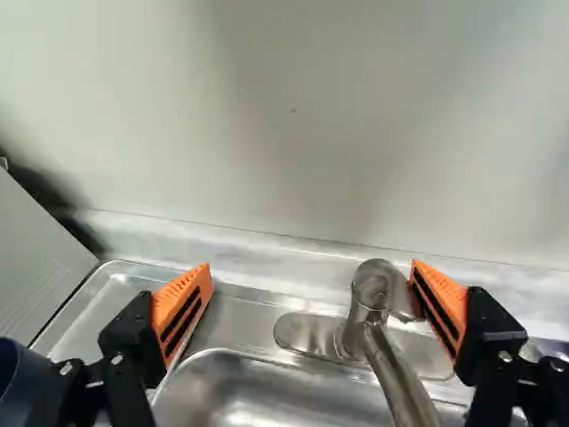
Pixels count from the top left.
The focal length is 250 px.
1. So how far away from us is the faucet at (372,305) in this picture?
242 millimeters.
2. What's the distance between the spot at pixel (532,330) and the faucet at (372,305)?
319 millimeters.
3. Figure out whether the spot at pixel (80,405) or the spot at pixel (532,330) is nearer the camera.
The spot at pixel (80,405).
4. is the spot at pixel (361,194) behind the spot at pixel (328,98) depth-wise
Answer yes or no.
Yes.
5. Estimate depth: the spot at pixel (362,178).
288 millimeters.
6. Say whether the spot at pixel (210,180) is located less than 260 millimeters from the camera that shot this. Answer yes or no.
No.
7. Quick one: depth of the spot at pixel (275,368)?
373 millimeters.
